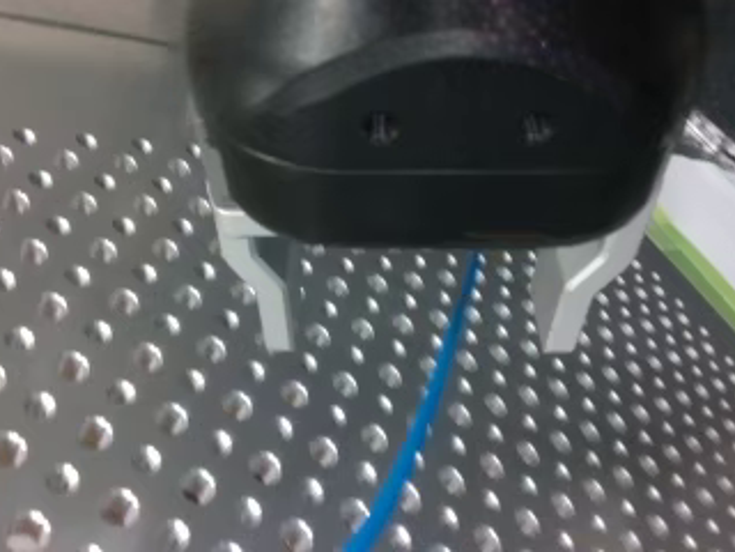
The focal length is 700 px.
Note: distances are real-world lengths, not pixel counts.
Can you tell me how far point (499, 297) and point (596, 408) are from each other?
2.39 inches

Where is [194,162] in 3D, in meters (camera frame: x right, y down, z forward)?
(-0.065, -0.043, 0.265)

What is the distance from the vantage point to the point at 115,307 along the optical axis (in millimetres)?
201

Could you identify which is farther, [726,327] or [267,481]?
[726,327]

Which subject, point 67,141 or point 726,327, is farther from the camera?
point 726,327

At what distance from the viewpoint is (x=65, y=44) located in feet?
0.902

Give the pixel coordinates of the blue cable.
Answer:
(423, 426)

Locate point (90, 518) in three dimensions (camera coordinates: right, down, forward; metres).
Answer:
(-0.063, 0.055, 0.157)

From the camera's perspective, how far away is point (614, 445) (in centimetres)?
27.4

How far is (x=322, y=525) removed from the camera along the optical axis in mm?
185

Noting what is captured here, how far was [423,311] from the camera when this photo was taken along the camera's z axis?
272 mm

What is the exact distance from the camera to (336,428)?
0.210m

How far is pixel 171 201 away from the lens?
0.243 meters

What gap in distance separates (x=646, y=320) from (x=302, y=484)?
0.236 metres

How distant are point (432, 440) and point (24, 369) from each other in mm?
123

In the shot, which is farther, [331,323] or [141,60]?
[141,60]

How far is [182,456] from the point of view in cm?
17.9

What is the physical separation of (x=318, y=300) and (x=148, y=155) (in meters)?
0.081
